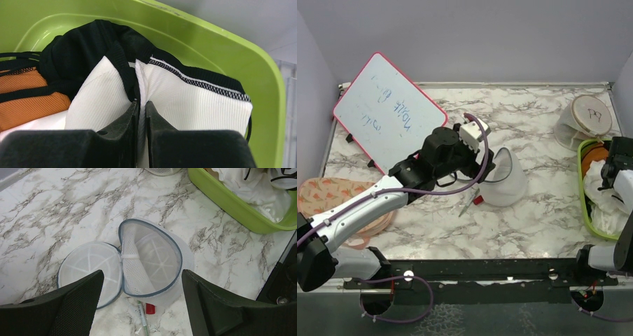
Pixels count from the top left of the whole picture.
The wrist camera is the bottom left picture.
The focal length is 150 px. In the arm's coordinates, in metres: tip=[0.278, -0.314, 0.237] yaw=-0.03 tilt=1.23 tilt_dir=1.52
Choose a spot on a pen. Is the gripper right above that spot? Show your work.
Pen: at (143, 316)
Going straight down, the gripper lands at: (140, 291)
Error right in the image ≈ 0.007 m
Error up in the image ≈ -0.049 m
Image right, in the arm's axes = (cos(yaw), sin(yaw)) = (cos(-0.03), sin(-0.03)) = (1.000, -0.030)
Image up, in the arm's axes = (-sin(yaw), cos(yaw)) = (0.030, 1.000)
Move = error right · image right + error up · image up = 0.007 · (1.000, -0.030) + (-0.049) · (0.030, 1.000) = (0.006, -0.049) m
New position = tip + move = (0.278, -0.314) + (0.006, -0.049) = (0.284, -0.363) m
Length of the move = √(0.006² + (-0.049)²) = 0.049 m
Lined up (within 0.02 m)? 0.049 ≥ 0.02, so no
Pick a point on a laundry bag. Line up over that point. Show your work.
Laundry bag: at (153, 255)
Going straight down, the gripper lands at: (140, 291)
Error right in the image ≈ 0.033 m
Error up in the image ≈ 0.095 m
Image right, in the arm's axes = (cos(yaw), sin(yaw)) = (cos(-0.03), sin(-0.03)) = (1.000, -0.030)
Image up, in the arm's axes = (-sin(yaw), cos(yaw)) = (0.030, 1.000)
Move = error right · image right + error up · image up = 0.033 · (1.000, -0.030) + 0.095 · (0.030, 1.000) = (0.036, 0.094) m
New position = tip + move = (0.278, -0.314) + (0.036, 0.094) = (0.314, -0.220) m
Length of the move = √(0.036² + 0.094²) = 0.101 m
Lined up already (within 0.02 m)? 0.101 ≥ 0.02, so no
